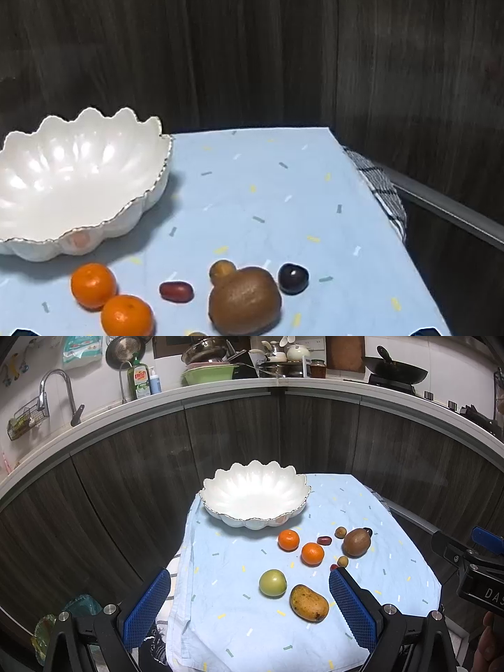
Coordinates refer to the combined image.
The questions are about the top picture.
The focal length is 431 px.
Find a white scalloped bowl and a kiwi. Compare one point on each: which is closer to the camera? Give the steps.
White scalloped bowl: pixel (65, 187), depth: about 56.9 cm
Kiwi: pixel (244, 302), depth: about 34.7 cm
Depths: 34.7 < 56.9
Closer: kiwi
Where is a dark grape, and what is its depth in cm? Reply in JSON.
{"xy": [293, 278], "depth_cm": 39.1}
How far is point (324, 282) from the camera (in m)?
0.41
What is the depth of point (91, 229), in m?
0.41
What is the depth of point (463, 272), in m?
0.58
